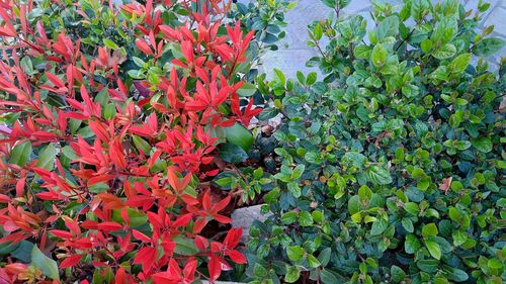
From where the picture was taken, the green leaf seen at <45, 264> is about 138.6 cm away.
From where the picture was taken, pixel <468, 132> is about 156.2 cm away.
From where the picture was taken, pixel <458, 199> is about 144.9 cm away.
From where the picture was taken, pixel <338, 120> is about 154.3 cm away.
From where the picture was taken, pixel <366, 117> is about 150.2 cm away.
